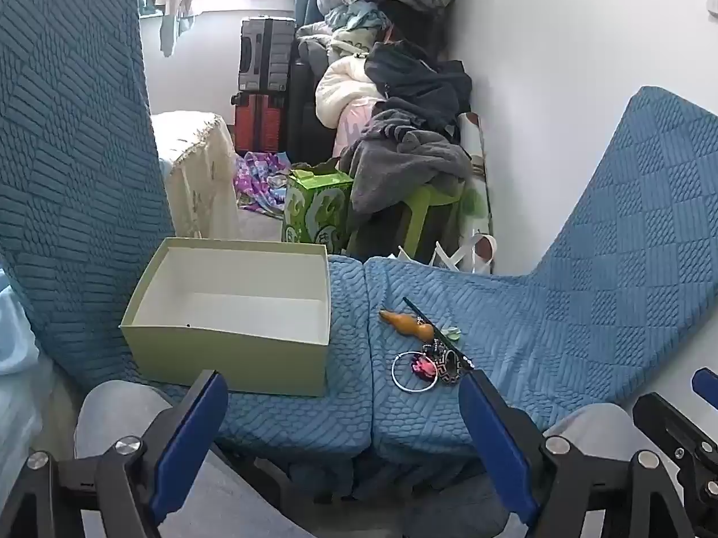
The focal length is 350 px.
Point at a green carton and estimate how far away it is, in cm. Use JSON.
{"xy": [316, 208], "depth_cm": 107.8}
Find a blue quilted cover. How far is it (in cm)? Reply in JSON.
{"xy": [547, 331], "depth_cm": 59.2}
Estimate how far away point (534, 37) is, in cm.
74.4
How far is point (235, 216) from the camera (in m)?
1.123
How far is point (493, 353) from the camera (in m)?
0.540
